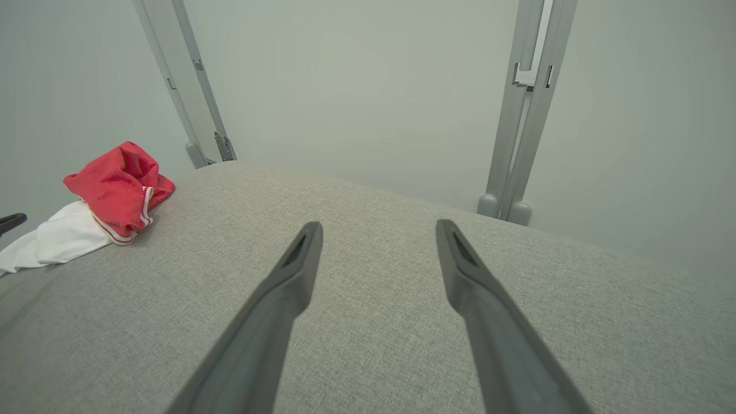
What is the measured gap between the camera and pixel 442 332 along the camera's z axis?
0.215 metres

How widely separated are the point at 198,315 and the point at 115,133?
35.10 inches

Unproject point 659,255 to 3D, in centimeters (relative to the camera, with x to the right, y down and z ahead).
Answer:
(51.4, 8.6, 48.5)

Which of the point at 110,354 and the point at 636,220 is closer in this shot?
the point at 110,354

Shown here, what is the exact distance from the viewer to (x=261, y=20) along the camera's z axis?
726 mm

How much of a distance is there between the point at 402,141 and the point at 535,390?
2.114 ft

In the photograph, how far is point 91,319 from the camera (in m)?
0.252

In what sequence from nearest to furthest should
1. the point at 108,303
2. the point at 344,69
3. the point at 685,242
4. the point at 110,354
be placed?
the point at 110,354
the point at 108,303
the point at 685,242
the point at 344,69

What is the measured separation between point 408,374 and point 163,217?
38.2 cm

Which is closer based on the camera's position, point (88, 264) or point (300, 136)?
point (88, 264)

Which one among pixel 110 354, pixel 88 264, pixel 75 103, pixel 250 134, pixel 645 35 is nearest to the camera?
pixel 110 354

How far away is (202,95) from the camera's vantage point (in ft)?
3.362

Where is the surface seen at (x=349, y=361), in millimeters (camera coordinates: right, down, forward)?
(-14, 110, 201)

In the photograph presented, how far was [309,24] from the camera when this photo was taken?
2.147 feet

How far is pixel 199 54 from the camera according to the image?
939 mm

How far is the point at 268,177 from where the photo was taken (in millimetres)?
481

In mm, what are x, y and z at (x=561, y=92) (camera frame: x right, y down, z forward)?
(316, -187, 459)

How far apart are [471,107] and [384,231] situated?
0.362m

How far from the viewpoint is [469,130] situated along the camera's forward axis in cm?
57.2

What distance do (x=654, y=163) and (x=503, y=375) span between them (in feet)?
1.868

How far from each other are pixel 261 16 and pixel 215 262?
0.701 m

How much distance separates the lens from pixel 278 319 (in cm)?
7.1

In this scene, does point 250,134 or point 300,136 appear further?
point 250,134
